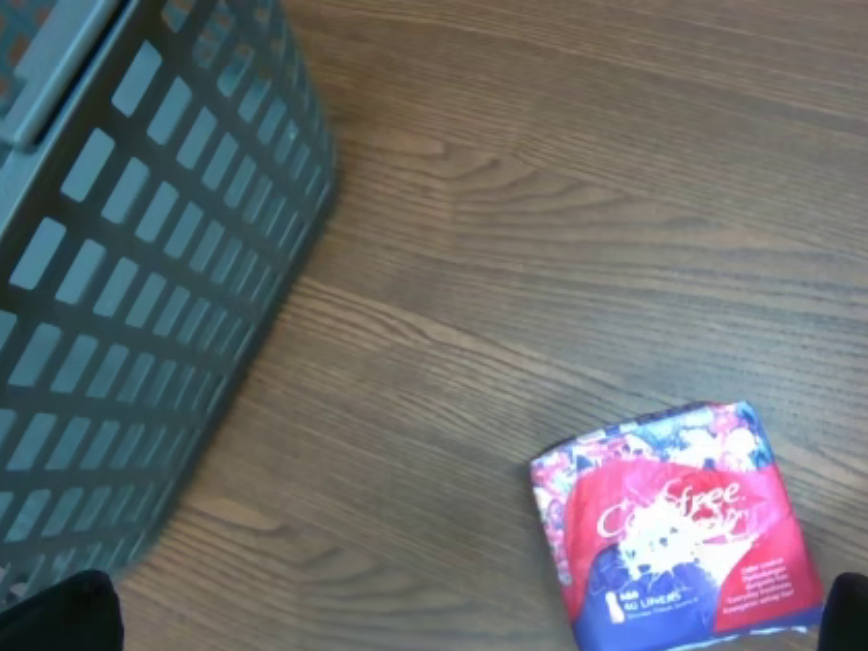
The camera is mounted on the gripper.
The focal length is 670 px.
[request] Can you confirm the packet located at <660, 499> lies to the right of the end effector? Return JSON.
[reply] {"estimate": true}
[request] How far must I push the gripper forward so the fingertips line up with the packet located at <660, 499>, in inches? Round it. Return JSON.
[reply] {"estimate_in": 9}
